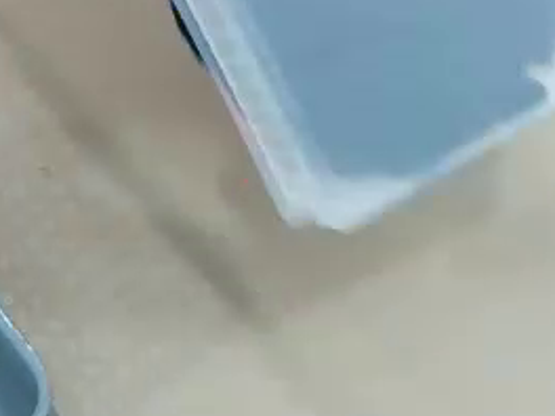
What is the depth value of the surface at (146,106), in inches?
Around 20.2 inches.
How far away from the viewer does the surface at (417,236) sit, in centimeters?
I'd estimate 49.8 centimeters.
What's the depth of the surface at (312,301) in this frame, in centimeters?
The camera is 47.0 centimeters from the surface at (312,301).
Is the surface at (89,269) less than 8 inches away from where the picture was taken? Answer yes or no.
No
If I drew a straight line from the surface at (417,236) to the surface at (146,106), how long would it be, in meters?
Somewhere around 0.203 meters.
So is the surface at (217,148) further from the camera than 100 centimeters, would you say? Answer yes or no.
No
